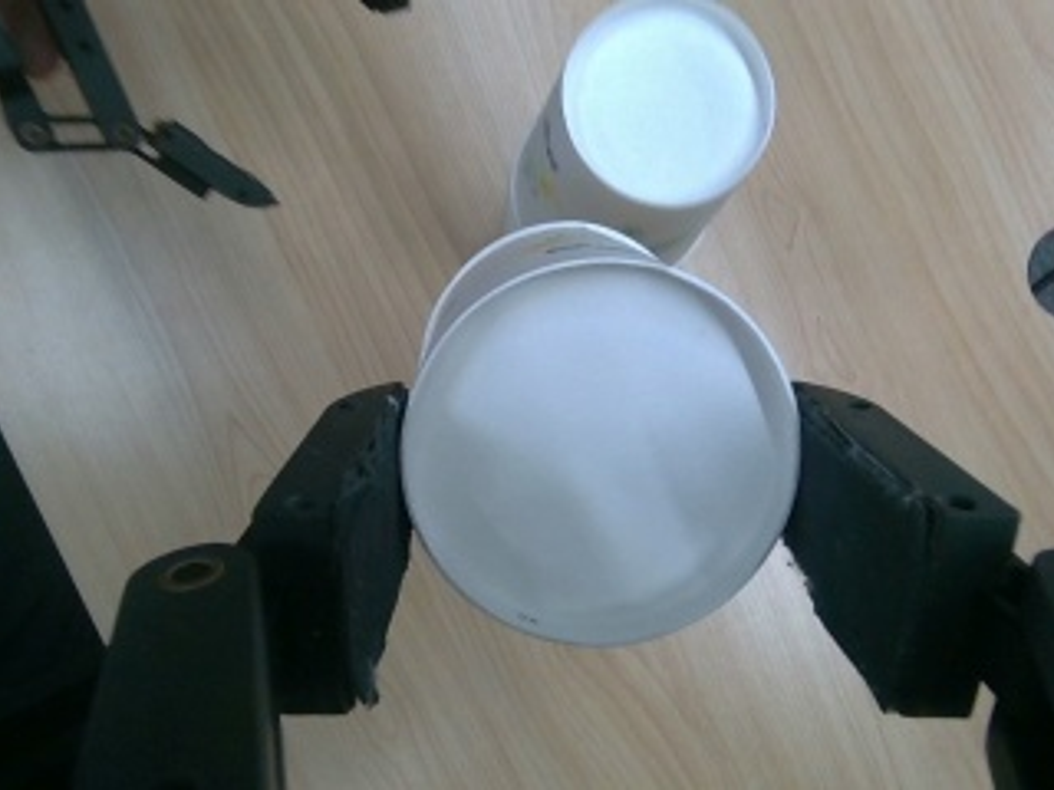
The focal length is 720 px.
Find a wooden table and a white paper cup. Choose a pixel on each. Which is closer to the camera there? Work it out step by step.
Wooden table: pixel (245, 330), depth ≈ 34.1 cm
White paper cup: pixel (597, 452), depth ≈ 9.0 cm
Compare the depths: 9.0 < 34.1
Closer to the camera: white paper cup
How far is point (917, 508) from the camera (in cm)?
6.9
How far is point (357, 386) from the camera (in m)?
0.344
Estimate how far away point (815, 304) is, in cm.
35.4
